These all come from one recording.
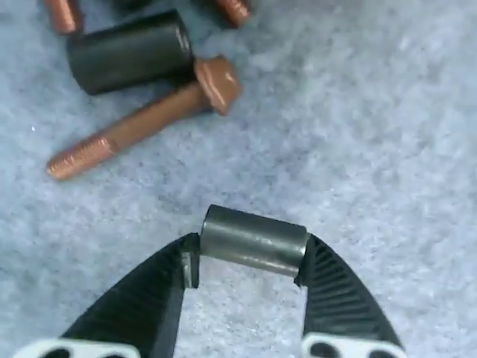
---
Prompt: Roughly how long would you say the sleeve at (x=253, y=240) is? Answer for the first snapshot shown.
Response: 3.5 cm.

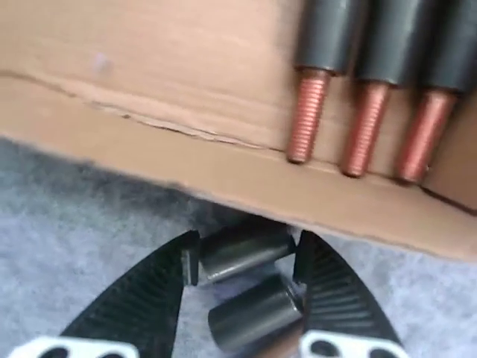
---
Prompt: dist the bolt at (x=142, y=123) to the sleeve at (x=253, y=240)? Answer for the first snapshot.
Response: 5.3 cm.

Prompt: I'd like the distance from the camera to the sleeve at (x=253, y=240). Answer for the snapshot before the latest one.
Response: 11.0 cm.

